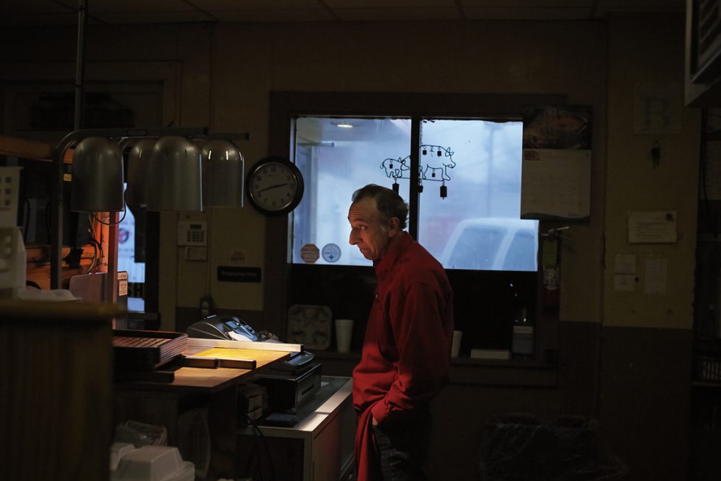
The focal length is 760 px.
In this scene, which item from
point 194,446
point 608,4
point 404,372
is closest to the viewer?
point 194,446

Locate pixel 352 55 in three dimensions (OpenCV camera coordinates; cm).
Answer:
(-5, -107, 441)

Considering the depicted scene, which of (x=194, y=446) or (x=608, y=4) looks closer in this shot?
(x=194, y=446)

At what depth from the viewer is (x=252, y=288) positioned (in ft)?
14.8

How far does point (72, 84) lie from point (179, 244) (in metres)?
1.24

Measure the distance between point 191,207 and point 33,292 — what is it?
1.60 ft

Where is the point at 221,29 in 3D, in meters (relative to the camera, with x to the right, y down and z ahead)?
(-0.82, -1.25, 4.53)

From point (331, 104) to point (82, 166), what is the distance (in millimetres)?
2521

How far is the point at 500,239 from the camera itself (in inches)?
171

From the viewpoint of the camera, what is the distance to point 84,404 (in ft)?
3.86

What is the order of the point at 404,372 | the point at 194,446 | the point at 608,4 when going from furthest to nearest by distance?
1. the point at 608,4
2. the point at 404,372
3. the point at 194,446

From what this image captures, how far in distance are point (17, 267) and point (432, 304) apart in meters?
1.42

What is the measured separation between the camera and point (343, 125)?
4486 mm

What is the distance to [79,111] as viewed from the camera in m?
2.39

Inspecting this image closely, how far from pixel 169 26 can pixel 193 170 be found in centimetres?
284

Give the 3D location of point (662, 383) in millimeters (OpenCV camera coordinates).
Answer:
(1609, 762, 4070)

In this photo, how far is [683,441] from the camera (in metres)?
4.06

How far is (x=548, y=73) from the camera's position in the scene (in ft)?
14.0

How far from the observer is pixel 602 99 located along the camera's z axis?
421cm

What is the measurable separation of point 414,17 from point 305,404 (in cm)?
240

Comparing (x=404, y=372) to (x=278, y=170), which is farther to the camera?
(x=278, y=170)

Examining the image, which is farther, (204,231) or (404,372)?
(204,231)

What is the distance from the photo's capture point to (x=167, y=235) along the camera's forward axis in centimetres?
458
